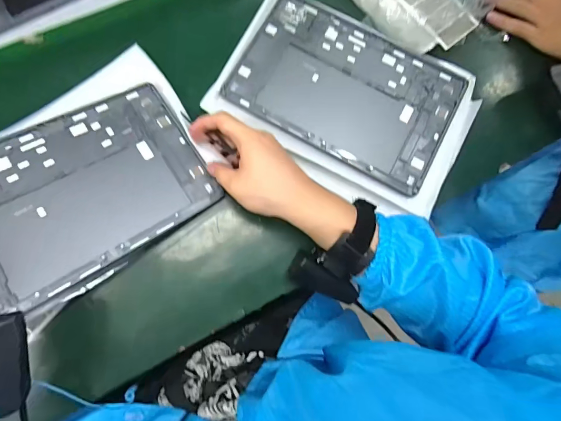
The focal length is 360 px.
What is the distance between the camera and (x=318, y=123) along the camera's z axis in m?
0.42

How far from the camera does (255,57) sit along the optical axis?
419 mm

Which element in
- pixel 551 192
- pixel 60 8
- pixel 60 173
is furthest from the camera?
pixel 551 192

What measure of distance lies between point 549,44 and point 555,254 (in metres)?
0.43

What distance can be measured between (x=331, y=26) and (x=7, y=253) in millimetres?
435

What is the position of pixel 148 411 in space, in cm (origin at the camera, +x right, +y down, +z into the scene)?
(-15.7, 23.3, 43.4)

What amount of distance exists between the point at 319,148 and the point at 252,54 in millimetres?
143

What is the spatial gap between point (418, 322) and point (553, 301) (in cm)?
121.1

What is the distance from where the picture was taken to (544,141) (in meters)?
0.46

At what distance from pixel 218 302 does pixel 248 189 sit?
13.5cm

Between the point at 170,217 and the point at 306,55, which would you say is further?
the point at 306,55

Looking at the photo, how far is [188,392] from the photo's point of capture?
42.3 cm

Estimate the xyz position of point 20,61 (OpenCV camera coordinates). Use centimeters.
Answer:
(-32.9, -18.9, 41.3)

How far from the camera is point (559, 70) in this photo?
0.42m

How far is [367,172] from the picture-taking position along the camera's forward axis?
41.4cm

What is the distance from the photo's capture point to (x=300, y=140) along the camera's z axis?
40.9 centimetres

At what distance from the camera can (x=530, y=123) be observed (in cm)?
46.8

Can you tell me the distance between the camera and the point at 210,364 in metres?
0.45

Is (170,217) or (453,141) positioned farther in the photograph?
(453,141)

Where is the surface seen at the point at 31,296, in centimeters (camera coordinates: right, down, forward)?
(-22.3, 7.5, 31.3)

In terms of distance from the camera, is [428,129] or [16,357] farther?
[428,129]

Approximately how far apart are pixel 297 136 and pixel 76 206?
0.25 meters

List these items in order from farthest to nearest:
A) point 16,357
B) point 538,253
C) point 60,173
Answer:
point 538,253 > point 60,173 > point 16,357
